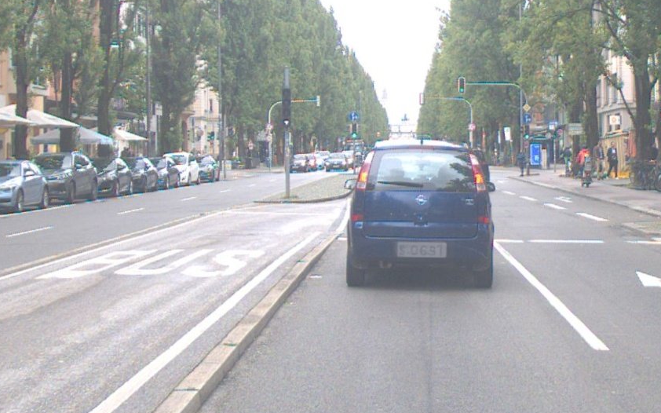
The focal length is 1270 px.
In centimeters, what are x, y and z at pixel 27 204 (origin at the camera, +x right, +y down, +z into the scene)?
(-851, -7, 3666)

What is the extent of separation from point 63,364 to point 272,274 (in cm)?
615

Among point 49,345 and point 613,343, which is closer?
point 49,345

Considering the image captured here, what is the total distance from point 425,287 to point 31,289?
4176 millimetres

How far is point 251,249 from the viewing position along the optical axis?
18.7 meters

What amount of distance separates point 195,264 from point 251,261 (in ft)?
2.80

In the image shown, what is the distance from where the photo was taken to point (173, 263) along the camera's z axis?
16.1 metres

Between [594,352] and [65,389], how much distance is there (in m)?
4.07

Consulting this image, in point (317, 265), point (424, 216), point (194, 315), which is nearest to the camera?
point (194, 315)

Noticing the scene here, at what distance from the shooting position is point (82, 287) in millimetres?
13361

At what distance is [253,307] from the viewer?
11592mm

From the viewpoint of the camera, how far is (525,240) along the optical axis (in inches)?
854

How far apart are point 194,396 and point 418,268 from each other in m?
6.90

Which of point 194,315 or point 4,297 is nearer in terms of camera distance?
point 194,315

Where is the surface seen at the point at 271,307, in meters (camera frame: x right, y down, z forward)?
(-0.52, 0.86, 11.57)

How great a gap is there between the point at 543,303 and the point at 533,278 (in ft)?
8.45

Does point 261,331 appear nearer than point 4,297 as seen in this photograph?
Yes

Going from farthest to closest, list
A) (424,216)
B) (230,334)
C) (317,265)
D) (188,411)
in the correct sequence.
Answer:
(317,265), (424,216), (230,334), (188,411)

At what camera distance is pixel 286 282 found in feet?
45.0

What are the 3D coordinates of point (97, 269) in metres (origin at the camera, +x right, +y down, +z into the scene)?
(-2.74, 0.71, 15.35)

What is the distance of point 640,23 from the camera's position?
46.3 m

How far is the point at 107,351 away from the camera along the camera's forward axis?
9.17m

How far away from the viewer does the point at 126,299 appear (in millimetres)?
12289
